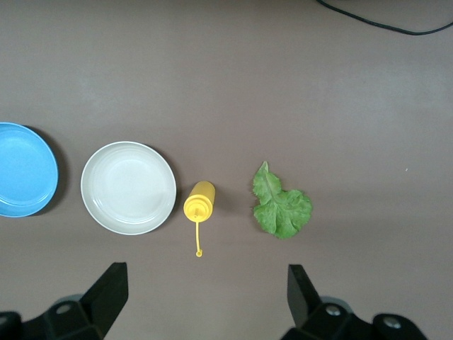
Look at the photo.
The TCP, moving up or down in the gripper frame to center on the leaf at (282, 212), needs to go 8 cm down.
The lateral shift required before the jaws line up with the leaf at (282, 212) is 13 cm to the right.
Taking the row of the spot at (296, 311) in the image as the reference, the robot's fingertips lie above it.
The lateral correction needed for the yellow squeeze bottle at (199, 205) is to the left.
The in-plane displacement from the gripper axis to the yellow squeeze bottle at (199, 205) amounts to 3 cm to the left and 3 cm down.
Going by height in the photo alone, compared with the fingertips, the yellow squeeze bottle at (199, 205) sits higher.
